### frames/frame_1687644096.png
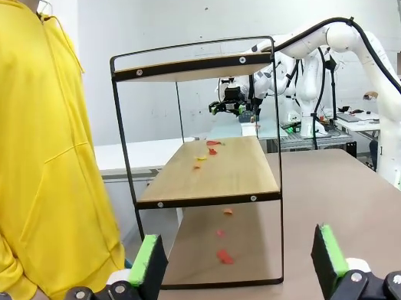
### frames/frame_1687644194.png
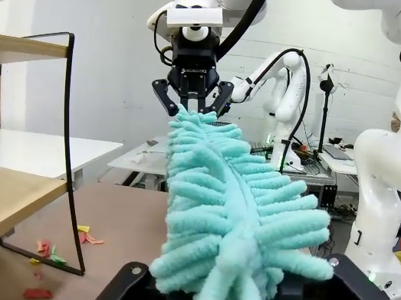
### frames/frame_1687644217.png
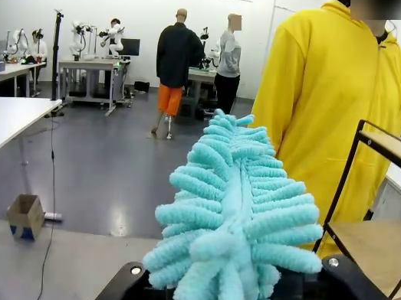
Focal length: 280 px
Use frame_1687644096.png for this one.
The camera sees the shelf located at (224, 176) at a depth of 44 centimetres.
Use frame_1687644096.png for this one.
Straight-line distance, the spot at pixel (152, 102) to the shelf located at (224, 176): 339 centimetres.
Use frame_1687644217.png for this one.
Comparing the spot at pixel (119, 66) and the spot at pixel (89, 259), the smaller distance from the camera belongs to the spot at pixel (89, 259).
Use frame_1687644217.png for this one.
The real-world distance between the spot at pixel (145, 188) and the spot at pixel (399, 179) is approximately 205 centimetres.
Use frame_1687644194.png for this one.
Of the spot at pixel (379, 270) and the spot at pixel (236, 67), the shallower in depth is the spot at pixel (379, 270).
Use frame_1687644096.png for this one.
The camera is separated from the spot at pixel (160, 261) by 14 centimetres.
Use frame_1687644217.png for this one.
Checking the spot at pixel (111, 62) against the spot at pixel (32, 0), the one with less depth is the spot at pixel (111, 62).
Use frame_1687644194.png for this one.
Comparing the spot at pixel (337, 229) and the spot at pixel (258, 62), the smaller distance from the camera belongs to the spot at pixel (337, 229).
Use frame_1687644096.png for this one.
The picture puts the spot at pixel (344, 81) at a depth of 345 centimetres.
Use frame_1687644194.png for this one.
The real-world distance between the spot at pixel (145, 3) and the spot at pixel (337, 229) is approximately 337 centimetres.
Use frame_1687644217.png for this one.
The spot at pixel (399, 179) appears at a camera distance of 119 centimetres.
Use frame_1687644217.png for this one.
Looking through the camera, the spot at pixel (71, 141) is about 323 centimetres away.
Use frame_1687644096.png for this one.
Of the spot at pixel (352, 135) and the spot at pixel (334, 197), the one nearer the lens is the spot at pixel (334, 197).
